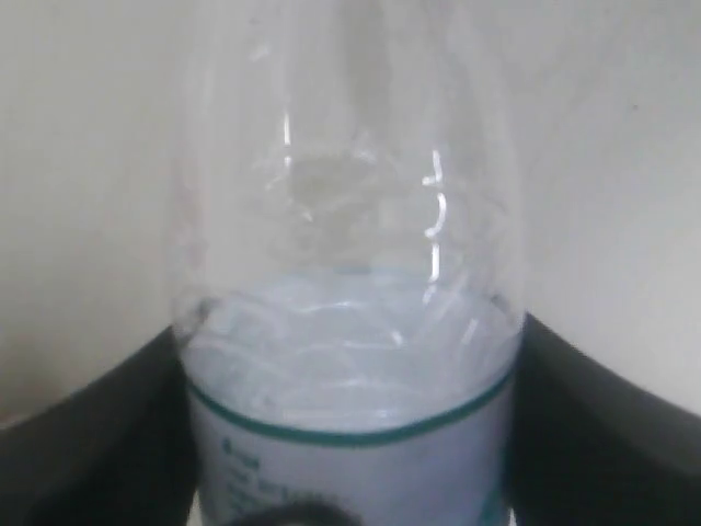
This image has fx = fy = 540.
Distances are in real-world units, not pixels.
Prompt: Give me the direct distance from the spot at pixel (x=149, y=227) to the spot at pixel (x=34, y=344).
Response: About 5.6 cm.

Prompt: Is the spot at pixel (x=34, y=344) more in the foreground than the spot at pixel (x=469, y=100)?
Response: No.

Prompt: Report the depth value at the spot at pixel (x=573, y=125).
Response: About 14.5 cm.

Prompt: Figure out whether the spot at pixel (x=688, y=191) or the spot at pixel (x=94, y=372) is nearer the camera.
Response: The spot at pixel (x=688, y=191).

